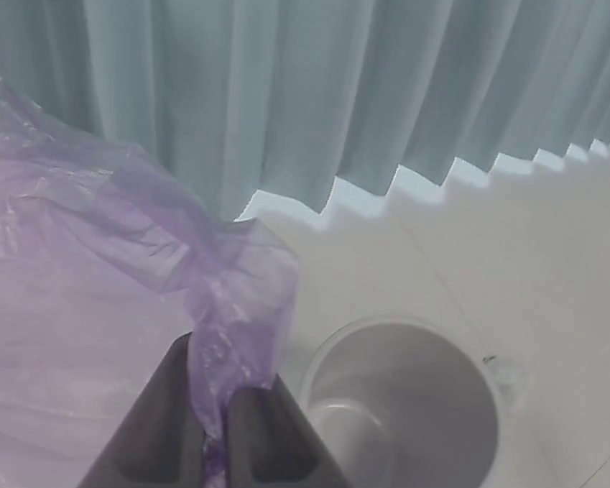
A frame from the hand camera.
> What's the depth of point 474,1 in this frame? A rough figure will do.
Maybe 62 centimeters.
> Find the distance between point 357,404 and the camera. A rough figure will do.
54 centimeters, roughly.
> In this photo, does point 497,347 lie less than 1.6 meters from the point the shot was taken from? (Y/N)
Y.
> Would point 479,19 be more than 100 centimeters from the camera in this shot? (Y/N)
N.
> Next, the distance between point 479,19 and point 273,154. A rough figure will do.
Around 50 centimeters, point to point.
